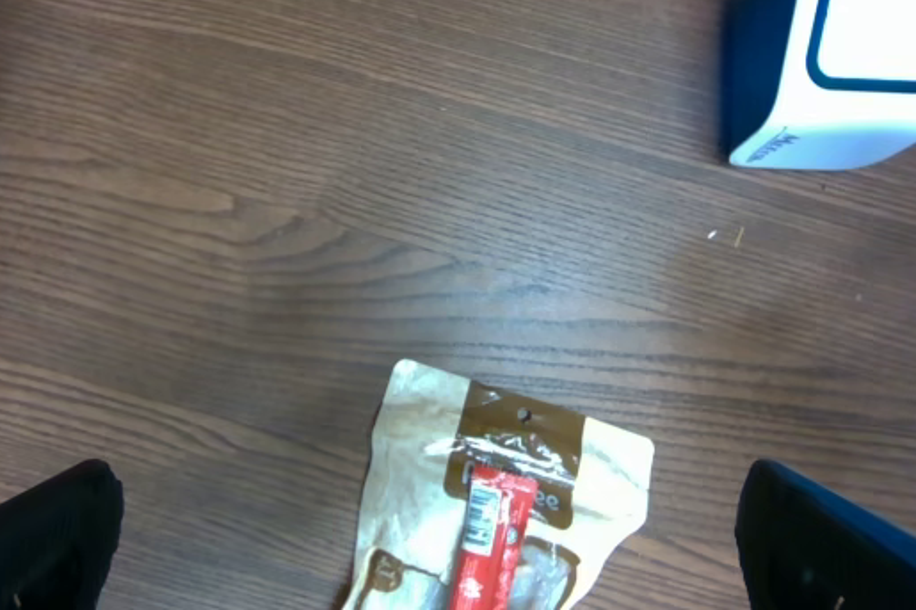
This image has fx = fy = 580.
How far do I need to slide sideways to line up with the snack bag at pixel 459,425? Tell me briefly.
Answer:
2.1 centimeters right or so.
Is the gripper going to be short of the snack bag at pixel 459,425 even after moving 30 centimeters in the direction it points? Answer yes or no.
Answer:
No
